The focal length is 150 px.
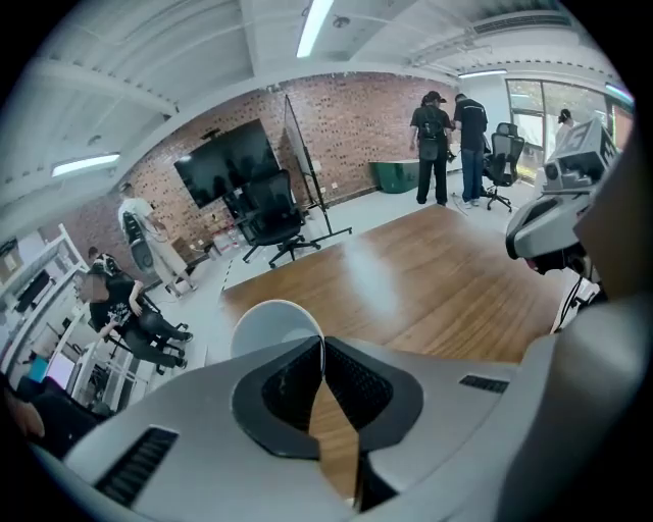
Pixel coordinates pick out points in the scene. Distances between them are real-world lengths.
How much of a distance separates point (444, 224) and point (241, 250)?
276.2cm

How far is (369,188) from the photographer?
3015 millimetres

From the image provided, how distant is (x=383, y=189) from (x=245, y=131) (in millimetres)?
2577

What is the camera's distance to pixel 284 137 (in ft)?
7.112

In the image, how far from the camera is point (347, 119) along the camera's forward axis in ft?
7.376

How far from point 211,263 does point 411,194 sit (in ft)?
13.046

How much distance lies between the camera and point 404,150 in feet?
9.148

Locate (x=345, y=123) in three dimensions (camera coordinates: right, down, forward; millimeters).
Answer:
(428, -2435, 2283)

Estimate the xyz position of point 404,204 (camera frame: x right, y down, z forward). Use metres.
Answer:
(1.353, -0.862, 2.280)

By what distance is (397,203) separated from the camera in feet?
7.806

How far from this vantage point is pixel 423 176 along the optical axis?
1.899 meters

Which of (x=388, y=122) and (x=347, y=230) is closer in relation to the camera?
(x=347, y=230)

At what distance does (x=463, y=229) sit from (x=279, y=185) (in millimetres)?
1754

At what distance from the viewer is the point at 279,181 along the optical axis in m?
1.650

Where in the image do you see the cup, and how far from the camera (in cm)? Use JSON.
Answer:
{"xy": [272, 322], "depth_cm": 12.2}

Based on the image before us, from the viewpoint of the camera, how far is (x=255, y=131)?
1.463 meters

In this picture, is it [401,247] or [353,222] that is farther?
[353,222]

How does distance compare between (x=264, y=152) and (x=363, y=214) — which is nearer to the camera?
(x=264, y=152)
